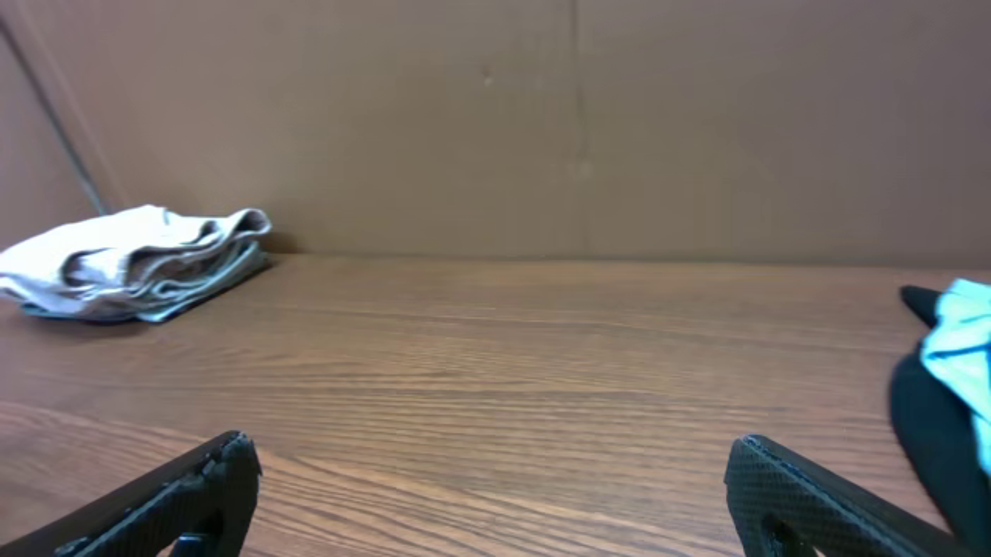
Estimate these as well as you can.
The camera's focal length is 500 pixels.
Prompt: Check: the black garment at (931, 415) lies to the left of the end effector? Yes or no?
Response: no

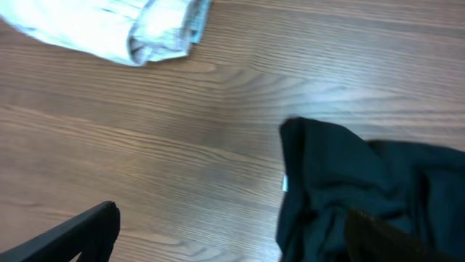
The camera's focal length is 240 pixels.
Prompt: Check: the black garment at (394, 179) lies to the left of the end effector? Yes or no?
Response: no

